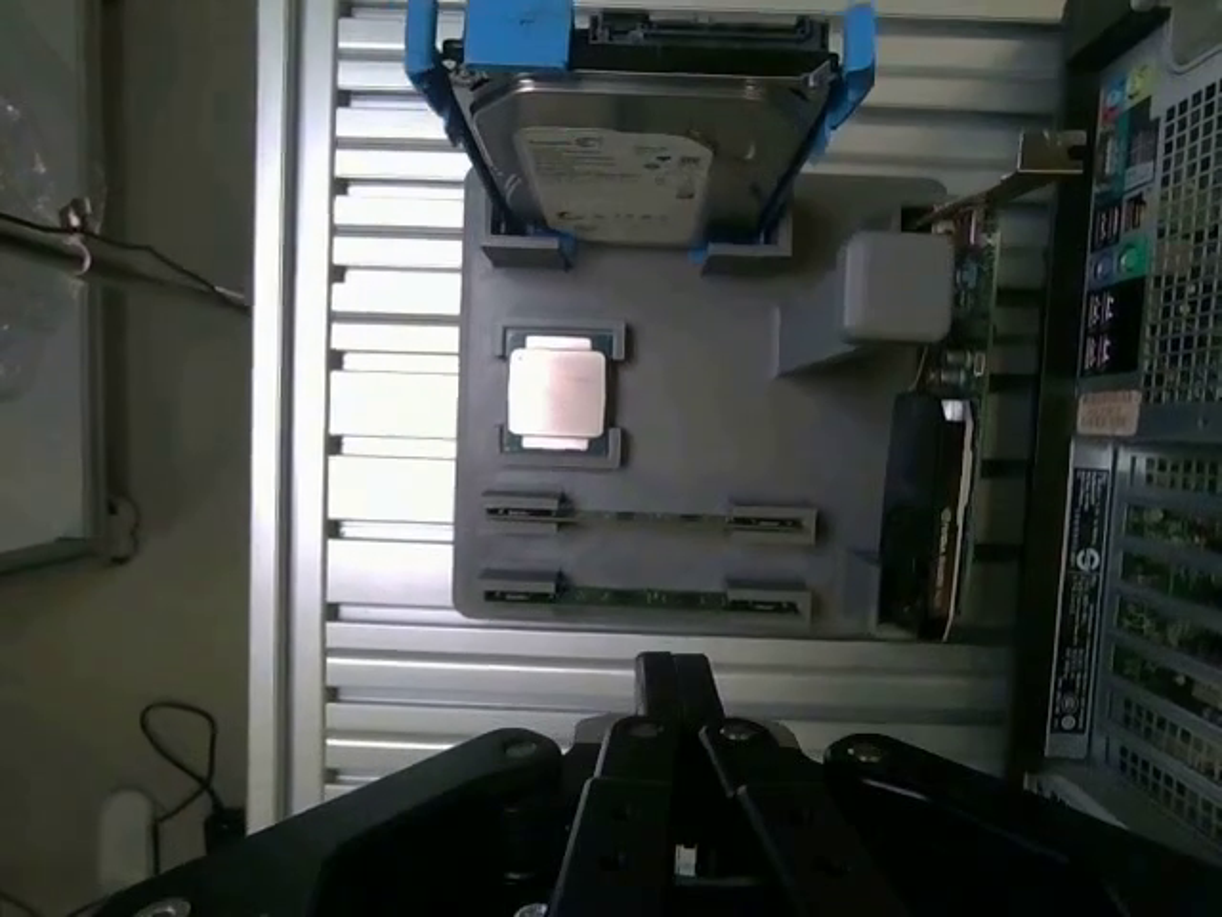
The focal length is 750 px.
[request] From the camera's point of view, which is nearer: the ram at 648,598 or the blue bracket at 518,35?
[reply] The blue bracket, by the look of it.
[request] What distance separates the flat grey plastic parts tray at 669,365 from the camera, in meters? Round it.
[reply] Estimated at 0.34 m.
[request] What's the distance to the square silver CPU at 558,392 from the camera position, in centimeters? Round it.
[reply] Its depth is about 33 cm.
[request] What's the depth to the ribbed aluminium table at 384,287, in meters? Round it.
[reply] Depth: 0.35 m.
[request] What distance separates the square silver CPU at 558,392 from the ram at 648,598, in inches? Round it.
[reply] Roughly 4 in in a straight line.
